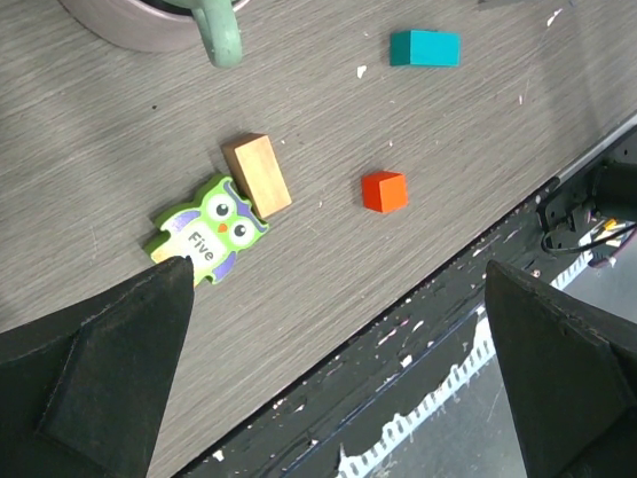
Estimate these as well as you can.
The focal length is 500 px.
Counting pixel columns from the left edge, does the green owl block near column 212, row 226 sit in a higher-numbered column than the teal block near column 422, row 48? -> No.
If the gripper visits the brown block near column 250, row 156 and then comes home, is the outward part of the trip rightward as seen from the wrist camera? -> No.
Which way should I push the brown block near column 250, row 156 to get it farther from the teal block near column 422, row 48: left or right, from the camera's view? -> Left.
